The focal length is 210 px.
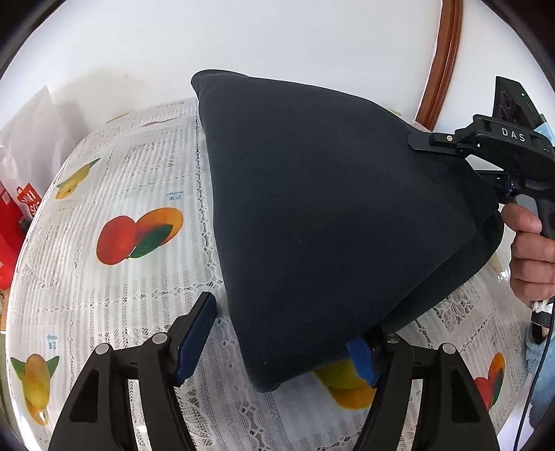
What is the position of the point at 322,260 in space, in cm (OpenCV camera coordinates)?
(2.2, 0.9, 9.5)

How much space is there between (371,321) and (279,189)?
80mm

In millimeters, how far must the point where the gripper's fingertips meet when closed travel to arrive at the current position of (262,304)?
40

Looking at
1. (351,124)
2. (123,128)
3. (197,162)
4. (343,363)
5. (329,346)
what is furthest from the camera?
(123,128)

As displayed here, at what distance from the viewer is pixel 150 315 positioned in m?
0.111

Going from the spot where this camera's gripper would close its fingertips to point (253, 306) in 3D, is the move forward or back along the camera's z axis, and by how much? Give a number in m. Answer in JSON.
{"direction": "back", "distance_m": 0.039}

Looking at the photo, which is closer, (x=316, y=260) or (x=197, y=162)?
(x=316, y=260)

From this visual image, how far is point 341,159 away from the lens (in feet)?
0.399

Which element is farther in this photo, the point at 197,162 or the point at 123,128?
the point at 123,128

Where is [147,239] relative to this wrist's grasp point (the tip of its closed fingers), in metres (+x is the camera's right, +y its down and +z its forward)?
(-0.098, -0.035, 0.015)

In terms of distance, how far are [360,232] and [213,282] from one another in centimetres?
9.1

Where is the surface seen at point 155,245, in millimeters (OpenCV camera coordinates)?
(-89, 4, 142)

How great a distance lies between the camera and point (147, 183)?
0.610 feet

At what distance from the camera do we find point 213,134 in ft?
0.471

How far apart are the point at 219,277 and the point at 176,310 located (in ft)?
0.117

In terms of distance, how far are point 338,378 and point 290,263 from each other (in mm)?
72

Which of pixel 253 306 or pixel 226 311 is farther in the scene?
pixel 226 311

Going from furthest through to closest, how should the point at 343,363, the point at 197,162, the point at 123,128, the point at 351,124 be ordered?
1. the point at 123,128
2. the point at 197,162
3. the point at 351,124
4. the point at 343,363

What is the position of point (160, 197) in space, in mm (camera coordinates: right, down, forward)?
(-105, -39, 173)

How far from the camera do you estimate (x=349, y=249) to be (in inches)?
3.72

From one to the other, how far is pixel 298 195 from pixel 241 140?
0.061 m

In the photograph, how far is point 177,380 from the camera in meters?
0.058

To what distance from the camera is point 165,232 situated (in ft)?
0.495

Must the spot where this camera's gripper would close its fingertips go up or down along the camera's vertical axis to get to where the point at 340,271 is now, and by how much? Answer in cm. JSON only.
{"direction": "up", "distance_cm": 2.1}

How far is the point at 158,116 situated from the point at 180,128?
0.095m

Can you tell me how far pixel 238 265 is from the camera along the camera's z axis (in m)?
0.102

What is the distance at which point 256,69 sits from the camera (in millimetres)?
355
